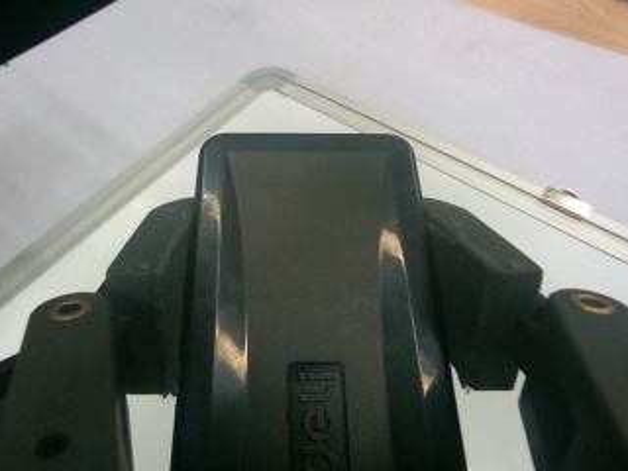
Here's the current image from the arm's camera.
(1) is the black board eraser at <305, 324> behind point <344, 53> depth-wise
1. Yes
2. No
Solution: 2
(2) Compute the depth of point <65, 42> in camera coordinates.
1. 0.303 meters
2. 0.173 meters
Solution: 1
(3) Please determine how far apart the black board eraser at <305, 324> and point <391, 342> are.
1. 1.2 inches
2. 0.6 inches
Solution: 2
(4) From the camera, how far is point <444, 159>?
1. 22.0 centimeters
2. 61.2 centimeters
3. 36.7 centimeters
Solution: 1
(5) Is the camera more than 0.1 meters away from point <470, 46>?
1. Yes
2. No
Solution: 1
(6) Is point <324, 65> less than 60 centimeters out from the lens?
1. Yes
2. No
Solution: 1
